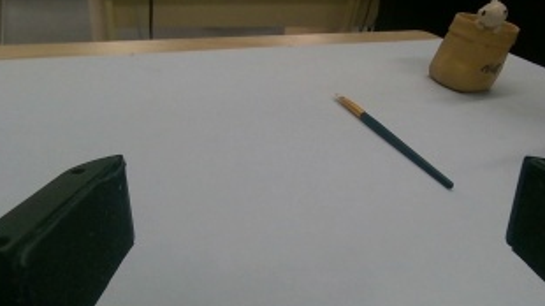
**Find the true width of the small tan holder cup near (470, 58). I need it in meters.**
Around 0.07m.

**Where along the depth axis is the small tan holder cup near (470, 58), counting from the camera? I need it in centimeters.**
Around 43cm.

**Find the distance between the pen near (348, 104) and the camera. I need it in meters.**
Around 0.37m.

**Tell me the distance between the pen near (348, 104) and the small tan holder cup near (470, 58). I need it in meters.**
Around 0.18m.

